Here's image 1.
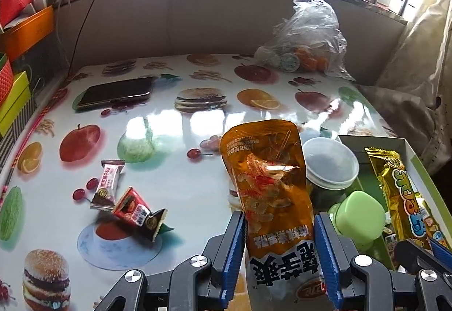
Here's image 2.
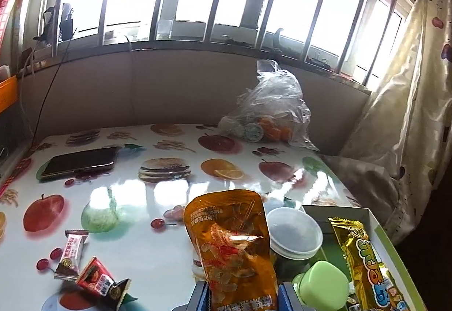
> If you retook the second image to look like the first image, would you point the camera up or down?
down
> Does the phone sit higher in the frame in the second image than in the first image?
no
